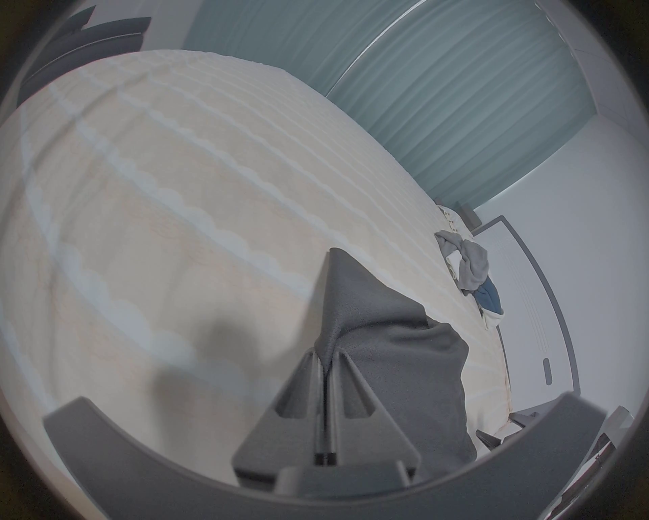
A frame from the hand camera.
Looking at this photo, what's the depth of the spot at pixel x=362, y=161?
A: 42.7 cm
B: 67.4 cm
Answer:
A
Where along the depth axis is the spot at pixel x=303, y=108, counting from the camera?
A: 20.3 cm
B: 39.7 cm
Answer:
B
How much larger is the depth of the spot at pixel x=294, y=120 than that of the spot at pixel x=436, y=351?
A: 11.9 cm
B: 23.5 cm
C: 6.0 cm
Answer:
A
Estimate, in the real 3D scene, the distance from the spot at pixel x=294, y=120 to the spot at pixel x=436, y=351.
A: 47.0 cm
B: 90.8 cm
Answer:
A
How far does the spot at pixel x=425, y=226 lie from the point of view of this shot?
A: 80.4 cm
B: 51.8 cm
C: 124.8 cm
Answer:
B
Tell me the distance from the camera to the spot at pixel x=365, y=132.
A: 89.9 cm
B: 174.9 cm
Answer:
A
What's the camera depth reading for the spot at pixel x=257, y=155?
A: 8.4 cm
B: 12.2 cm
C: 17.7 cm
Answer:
C
